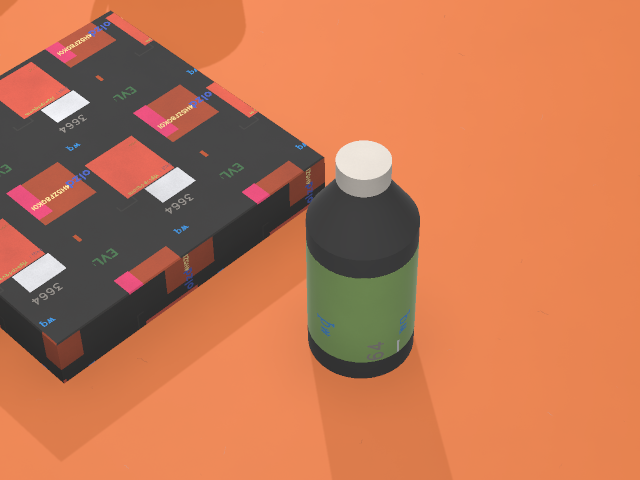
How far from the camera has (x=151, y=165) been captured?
101.2 cm

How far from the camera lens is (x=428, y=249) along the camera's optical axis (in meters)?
1.010

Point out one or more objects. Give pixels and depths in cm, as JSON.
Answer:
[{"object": "box", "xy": [128, 189], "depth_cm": 99.7}]

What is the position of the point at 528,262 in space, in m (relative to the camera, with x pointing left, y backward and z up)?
(-0.129, -1.002, -0.014)

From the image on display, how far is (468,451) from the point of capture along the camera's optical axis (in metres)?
0.905

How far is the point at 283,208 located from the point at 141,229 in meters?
0.094

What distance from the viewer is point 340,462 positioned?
901mm

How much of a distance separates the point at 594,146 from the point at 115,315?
345mm

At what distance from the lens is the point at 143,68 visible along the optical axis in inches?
42.31

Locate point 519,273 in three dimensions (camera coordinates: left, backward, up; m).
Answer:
(-0.123, -0.996, -0.021)

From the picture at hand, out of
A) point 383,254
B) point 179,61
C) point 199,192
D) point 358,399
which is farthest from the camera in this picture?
point 179,61

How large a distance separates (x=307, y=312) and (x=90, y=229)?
143 millimetres

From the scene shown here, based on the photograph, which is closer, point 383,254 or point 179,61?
point 383,254

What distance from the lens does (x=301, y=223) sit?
3.367 feet

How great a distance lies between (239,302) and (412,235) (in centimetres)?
15.0

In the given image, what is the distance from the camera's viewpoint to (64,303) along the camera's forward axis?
934 mm

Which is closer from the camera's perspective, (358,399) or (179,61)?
(358,399)

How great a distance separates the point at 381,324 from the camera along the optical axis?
90.8 centimetres
